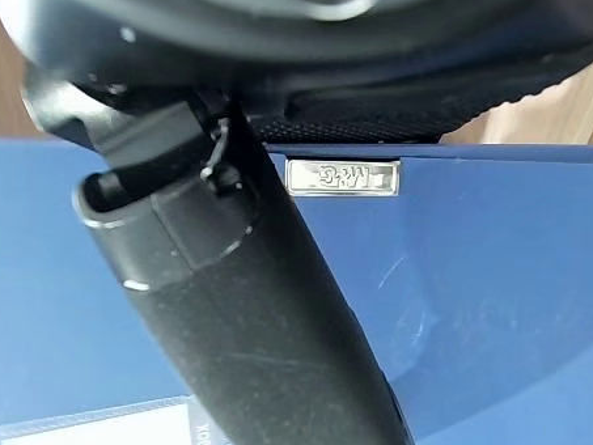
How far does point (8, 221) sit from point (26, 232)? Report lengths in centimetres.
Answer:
0.5 cm
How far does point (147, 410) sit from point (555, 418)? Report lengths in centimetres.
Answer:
13.8 cm
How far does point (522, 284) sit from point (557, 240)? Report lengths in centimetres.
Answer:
1.8 cm
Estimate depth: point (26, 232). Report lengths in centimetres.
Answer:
10.6 cm
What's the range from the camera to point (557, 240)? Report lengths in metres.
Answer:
0.123 m
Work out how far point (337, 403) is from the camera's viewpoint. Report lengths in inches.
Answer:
2.5 in
